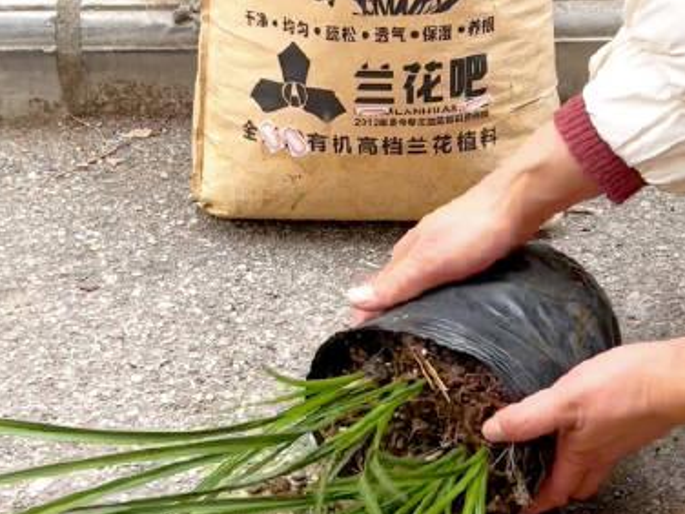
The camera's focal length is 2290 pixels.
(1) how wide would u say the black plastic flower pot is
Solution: 4.4 in
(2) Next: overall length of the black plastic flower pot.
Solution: 6.2 in
